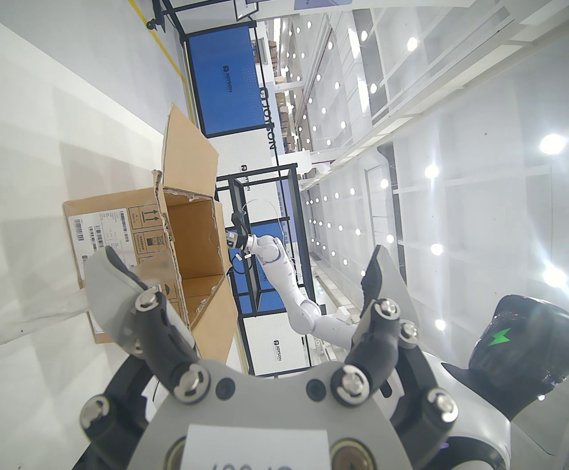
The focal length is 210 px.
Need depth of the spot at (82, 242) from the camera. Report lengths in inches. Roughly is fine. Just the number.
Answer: 12
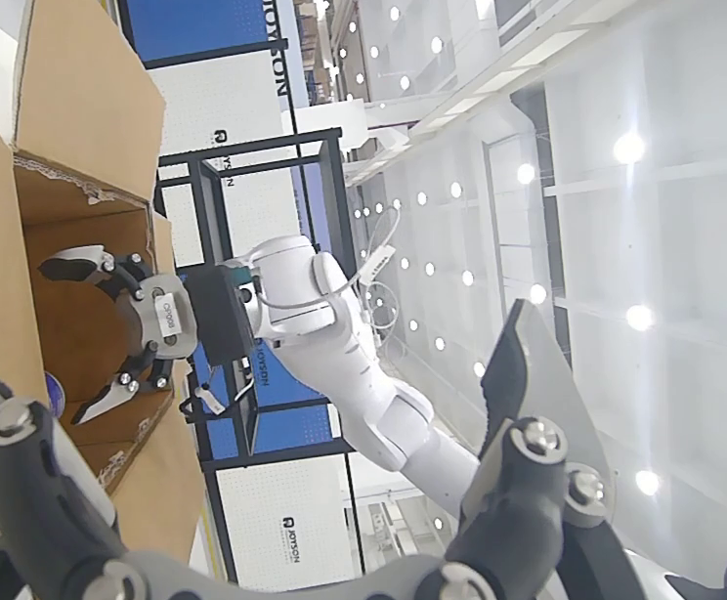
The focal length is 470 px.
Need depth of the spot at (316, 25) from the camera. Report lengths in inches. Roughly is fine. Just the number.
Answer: 228
